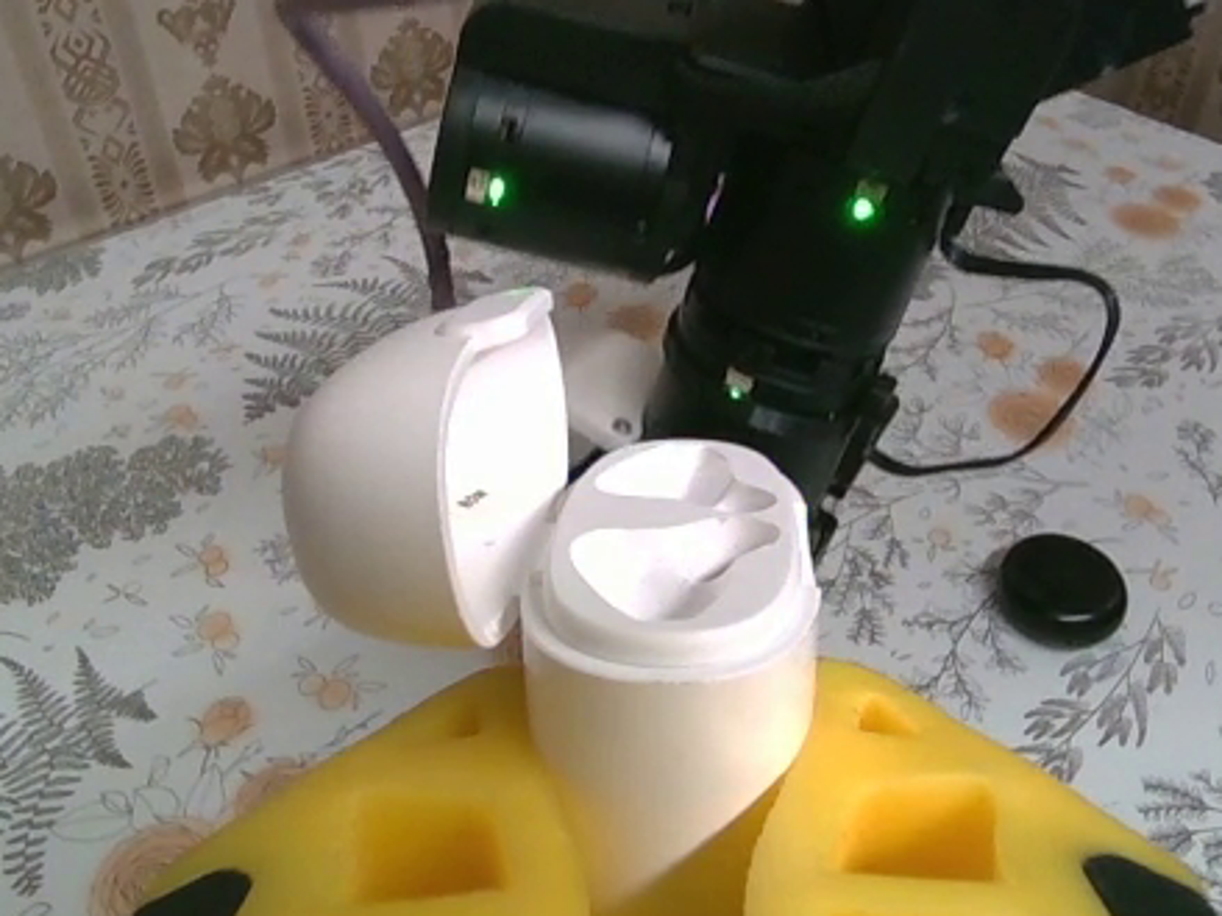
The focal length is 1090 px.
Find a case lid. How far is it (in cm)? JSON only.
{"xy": [427, 452], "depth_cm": 6.7}
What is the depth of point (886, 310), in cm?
26.8
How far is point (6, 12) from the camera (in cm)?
58.0
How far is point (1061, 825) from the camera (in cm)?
6.5
